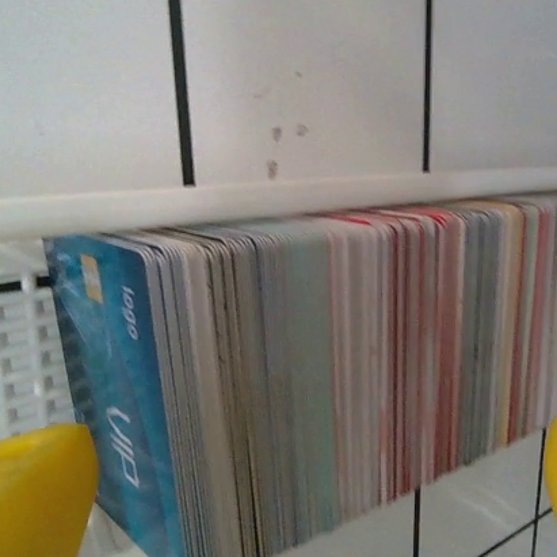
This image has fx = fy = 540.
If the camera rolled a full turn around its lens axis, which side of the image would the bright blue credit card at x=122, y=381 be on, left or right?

Left

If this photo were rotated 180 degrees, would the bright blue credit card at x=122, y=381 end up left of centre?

No

